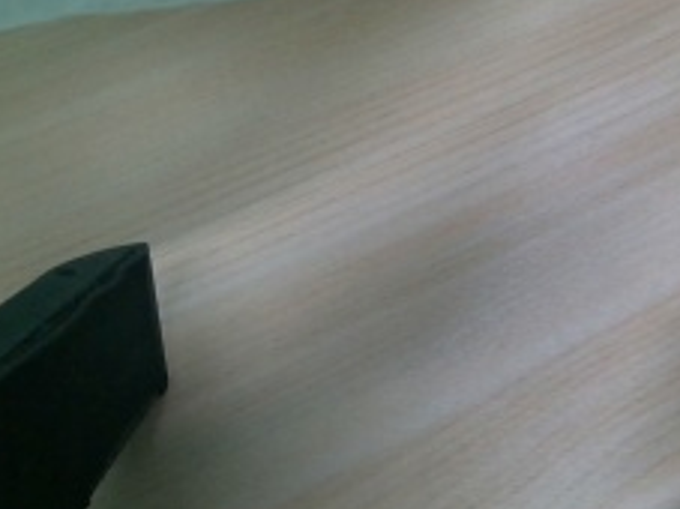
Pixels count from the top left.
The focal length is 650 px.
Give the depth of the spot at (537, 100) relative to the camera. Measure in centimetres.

~12.0 centimetres

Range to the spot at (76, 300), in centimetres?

~7.5 centimetres

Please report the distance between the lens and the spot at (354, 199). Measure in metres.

~0.114 metres

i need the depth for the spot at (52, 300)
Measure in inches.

~2.9 inches

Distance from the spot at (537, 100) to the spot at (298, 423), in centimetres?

~7.3 centimetres

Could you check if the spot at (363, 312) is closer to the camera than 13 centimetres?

yes

